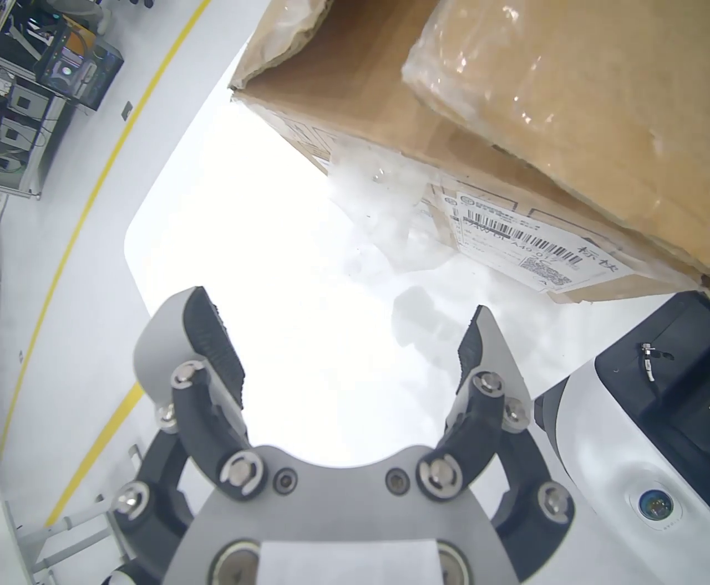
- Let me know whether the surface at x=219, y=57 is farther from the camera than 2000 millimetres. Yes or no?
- no
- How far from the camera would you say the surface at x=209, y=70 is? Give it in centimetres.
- around 133.0 centimetres
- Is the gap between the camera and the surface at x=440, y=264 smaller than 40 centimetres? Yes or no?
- yes
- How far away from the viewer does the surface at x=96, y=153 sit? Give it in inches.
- around 71.9 inches
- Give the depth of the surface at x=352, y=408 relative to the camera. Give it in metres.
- around 0.288 metres
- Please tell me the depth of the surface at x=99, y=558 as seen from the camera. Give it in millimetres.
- around 1653 millimetres
